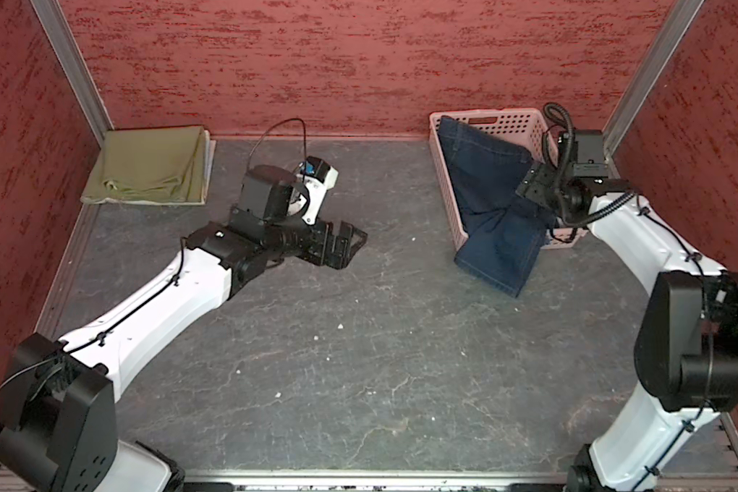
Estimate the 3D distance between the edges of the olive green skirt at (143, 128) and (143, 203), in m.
0.20
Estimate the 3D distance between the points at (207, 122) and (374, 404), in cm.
73.5
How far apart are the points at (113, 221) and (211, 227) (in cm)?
55.3
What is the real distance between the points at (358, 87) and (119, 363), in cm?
83.4
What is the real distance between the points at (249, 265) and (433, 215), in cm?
58.5
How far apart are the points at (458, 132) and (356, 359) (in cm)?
54.7
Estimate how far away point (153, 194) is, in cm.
107.5
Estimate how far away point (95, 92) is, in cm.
116.8
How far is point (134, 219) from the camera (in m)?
1.10
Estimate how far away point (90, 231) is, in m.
1.09
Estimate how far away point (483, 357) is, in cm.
91.3
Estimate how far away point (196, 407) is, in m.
0.85
